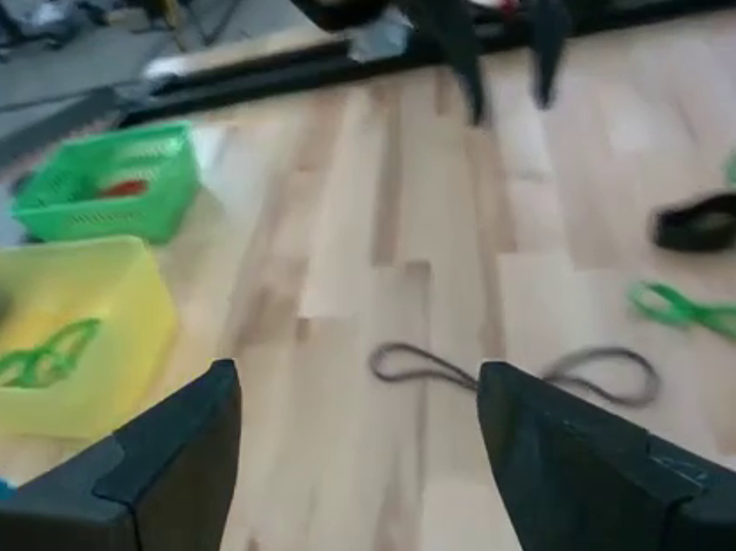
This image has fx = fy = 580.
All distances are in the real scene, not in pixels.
Going straight from point (20,87) to point (669,415) covers 4230 millimeters.
Going straight from point (626,199) to point (52,62) covers 4276 millimeters.
Going straight from point (123,319) to point (116,93) covers 3144 millimeters.
The distance from the camera to point (669,415) is 287 millimeters.
Along the camera's viewing axis, point (123,319) is 343 millimeters out.
Of point (20,87) and point (626,199), the more remote from the camera is point (20,87).
